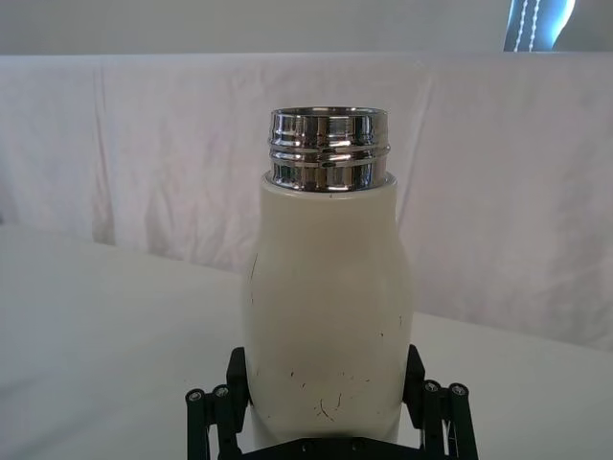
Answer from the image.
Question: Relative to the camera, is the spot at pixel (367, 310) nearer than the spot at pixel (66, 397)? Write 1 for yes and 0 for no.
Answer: 1

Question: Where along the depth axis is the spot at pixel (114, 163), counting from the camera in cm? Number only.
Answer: 66.5

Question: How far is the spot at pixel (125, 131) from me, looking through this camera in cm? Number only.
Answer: 63.5

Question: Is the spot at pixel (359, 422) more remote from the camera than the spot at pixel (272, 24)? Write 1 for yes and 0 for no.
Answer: 0

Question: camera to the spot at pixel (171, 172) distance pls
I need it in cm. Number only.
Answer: 62.5

